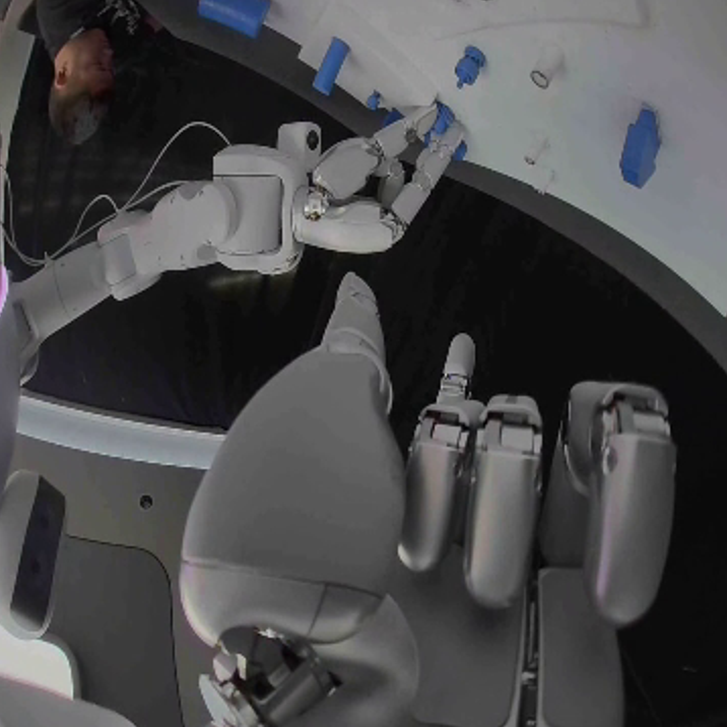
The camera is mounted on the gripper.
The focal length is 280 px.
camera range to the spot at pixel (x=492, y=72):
119 millimeters
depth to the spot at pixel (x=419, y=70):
166 millimeters
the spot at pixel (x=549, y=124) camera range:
123 millimeters
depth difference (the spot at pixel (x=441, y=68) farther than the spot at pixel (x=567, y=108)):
49 millimeters
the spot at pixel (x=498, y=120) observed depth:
164 millimeters
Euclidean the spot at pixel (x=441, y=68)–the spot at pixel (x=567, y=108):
93 millimeters
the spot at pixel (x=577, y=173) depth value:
141 millimeters
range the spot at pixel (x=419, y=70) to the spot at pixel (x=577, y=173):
132 millimeters
